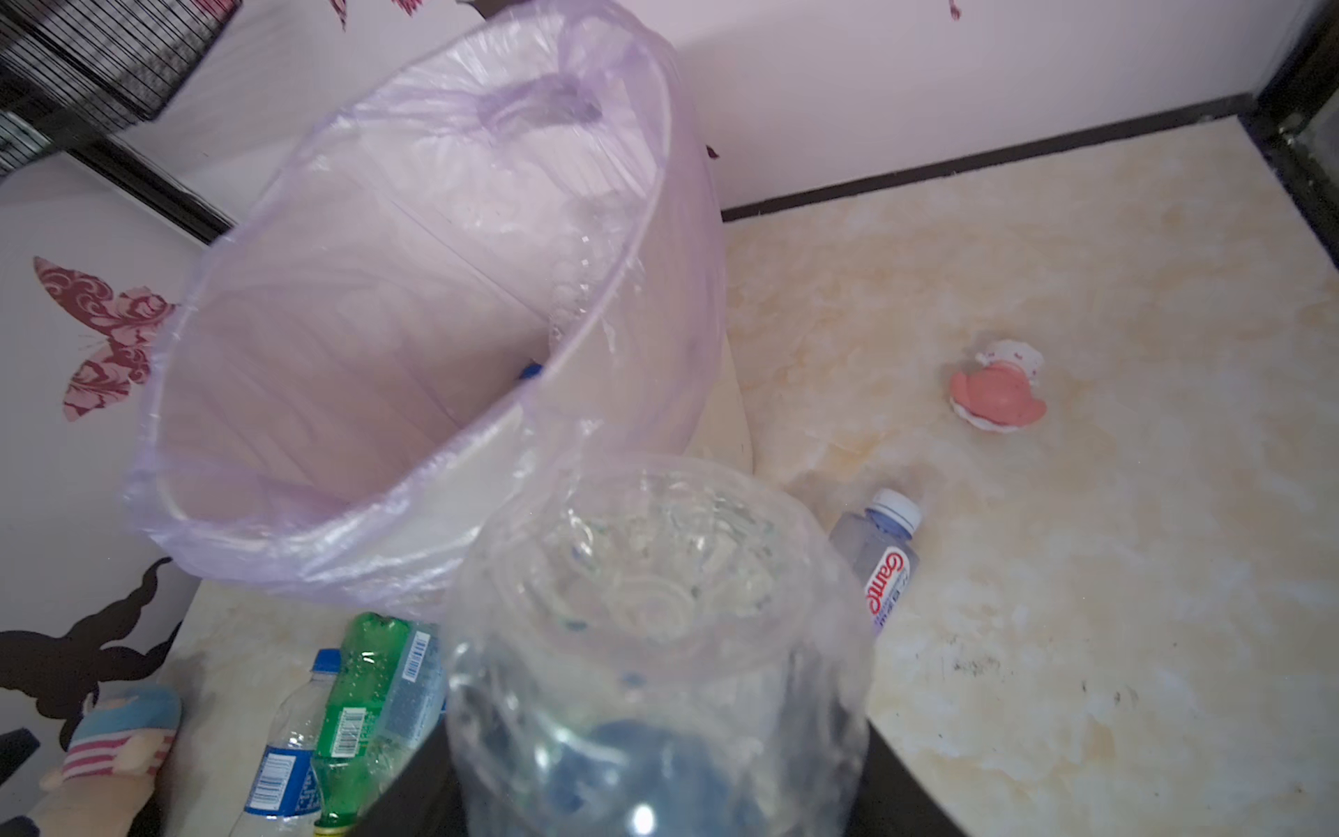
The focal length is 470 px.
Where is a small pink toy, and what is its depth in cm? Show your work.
Position in the image: (992, 399)
Edges: (994, 342), (999, 432)
Size in the image = sqrt((999 - 994)^2 + (432 - 342)^2) = 90 px
Actual size ≈ 6.5 cm
Depth = focal length * actual size / size in the image = 470 * 6.5 / 90 = 33.9 cm
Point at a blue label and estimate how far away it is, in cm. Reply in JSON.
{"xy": [286, 794], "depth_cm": 38.1}
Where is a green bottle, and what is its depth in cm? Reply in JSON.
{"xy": [374, 637], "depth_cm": 41.6}
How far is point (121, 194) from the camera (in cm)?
59.4
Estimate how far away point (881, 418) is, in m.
0.39
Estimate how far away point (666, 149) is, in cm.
16.6
